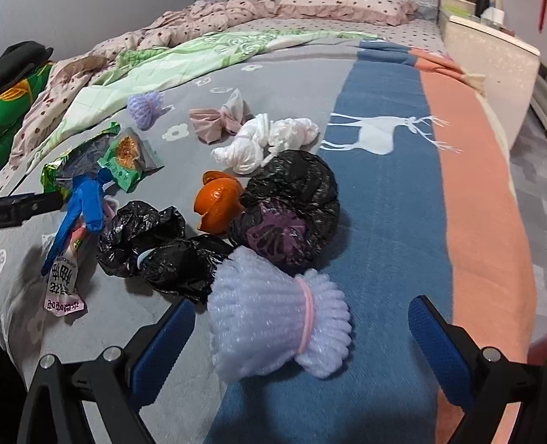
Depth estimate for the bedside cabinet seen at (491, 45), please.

61.2 centimetres

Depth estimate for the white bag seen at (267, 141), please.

27.7 centimetres

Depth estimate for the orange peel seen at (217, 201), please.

20.2 centimetres

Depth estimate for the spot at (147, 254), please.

17.9 centimetres

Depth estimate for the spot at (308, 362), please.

12.2 centimetres

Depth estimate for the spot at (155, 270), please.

16.2 centimetres

